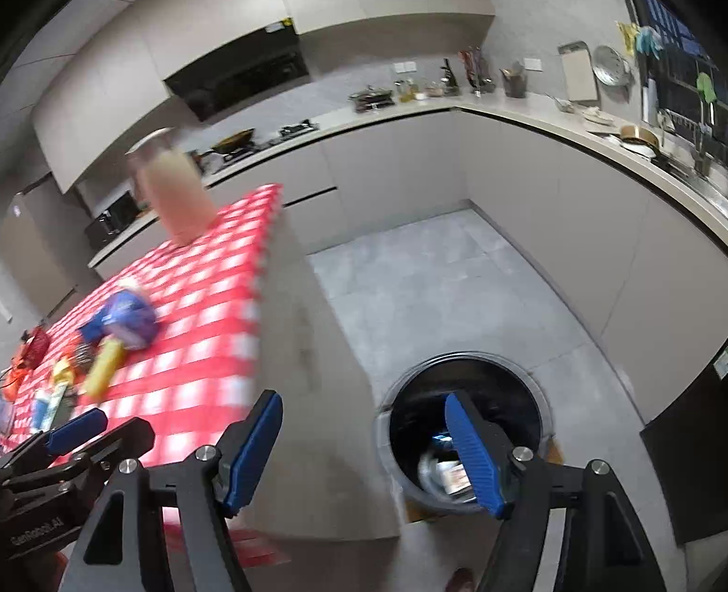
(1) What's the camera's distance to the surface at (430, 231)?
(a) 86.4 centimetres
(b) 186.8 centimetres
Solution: b
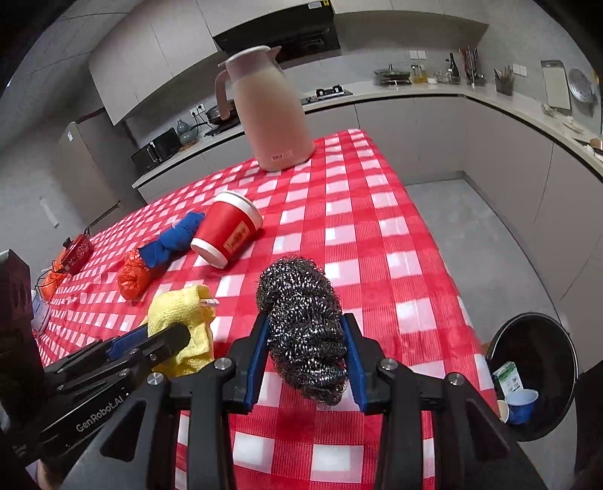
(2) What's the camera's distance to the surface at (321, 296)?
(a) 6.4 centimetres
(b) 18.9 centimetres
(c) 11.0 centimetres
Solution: c
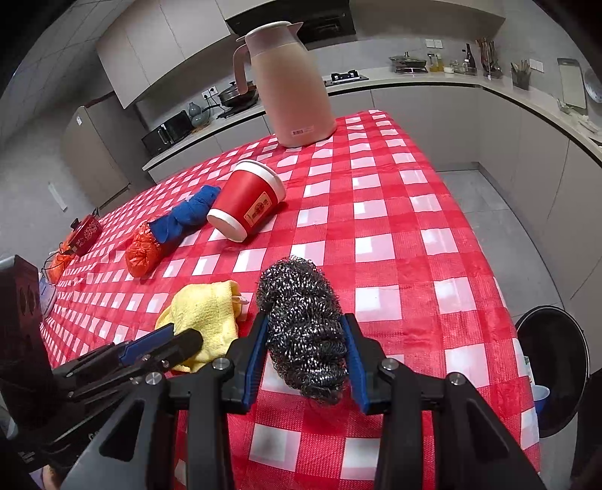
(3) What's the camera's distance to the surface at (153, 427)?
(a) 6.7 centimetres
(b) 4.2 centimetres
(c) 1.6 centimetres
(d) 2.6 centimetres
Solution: b
